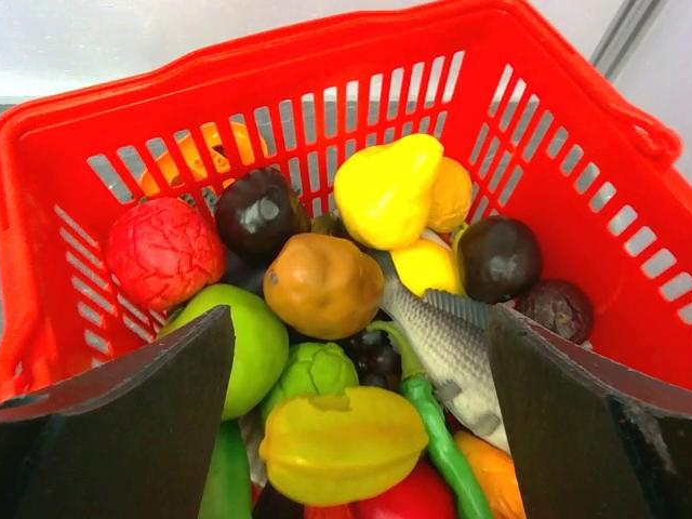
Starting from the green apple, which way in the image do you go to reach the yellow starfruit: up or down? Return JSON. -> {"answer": "down"}
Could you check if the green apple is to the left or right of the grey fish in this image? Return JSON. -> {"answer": "left"}
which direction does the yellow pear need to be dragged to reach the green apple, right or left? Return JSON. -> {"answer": "left"}
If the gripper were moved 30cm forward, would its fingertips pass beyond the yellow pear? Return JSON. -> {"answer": true}
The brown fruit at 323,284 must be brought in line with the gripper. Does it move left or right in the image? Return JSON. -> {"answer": "right"}
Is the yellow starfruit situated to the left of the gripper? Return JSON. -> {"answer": true}
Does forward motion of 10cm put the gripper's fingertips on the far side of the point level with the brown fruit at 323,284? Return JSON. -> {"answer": true}
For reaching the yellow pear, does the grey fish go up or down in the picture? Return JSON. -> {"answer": "up"}
